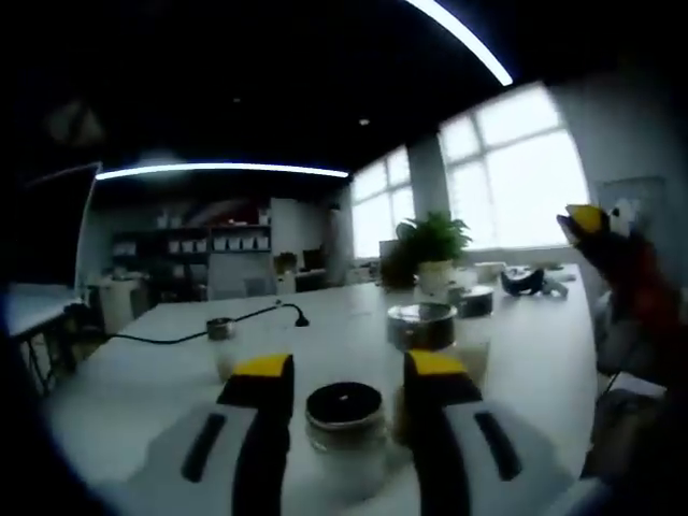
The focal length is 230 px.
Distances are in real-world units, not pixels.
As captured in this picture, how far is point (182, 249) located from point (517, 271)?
580.3 cm

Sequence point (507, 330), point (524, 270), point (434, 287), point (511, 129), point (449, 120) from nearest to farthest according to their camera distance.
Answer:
point (507, 330), point (434, 287), point (524, 270), point (511, 129), point (449, 120)

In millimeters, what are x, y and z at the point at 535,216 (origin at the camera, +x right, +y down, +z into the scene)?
(1937, -415, 1731)

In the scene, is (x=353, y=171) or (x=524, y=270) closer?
(x=524, y=270)

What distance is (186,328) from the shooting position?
1.566 ft

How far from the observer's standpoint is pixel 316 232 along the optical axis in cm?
605.1

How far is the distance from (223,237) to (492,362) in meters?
5.52

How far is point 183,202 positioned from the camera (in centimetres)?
433.1

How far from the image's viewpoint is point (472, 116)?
2205 mm

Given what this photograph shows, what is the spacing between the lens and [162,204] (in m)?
4.00

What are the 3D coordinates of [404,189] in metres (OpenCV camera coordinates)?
(0.897, -1.105, 3.546)

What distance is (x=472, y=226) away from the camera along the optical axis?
250.2 centimetres

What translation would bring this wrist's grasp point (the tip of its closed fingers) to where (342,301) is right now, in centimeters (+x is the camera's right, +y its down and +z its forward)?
(-3.1, 13.3, 77.6)

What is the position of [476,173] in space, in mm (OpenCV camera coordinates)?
(1567, -1028, 2342)

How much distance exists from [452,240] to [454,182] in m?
2.18

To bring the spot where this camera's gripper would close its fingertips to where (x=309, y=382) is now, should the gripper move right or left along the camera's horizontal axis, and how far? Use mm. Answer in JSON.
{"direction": "left", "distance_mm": 55}

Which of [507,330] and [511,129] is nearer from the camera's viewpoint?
[507,330]

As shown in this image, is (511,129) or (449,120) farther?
(449,120)

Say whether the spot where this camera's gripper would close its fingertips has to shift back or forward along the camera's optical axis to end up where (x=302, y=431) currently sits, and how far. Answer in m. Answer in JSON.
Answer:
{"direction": "forward", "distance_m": 0.043}

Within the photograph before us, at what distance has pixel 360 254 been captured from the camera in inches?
189.26

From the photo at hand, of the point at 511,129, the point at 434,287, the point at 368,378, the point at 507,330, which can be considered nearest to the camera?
the point at 368,378

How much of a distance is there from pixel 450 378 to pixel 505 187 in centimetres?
272.0

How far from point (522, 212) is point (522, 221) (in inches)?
4.17

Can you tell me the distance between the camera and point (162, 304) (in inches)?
30.14

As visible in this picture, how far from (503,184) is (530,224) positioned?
55.9 cm

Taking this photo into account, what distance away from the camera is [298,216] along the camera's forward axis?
19.139 feet

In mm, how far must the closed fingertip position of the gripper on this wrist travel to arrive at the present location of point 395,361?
56
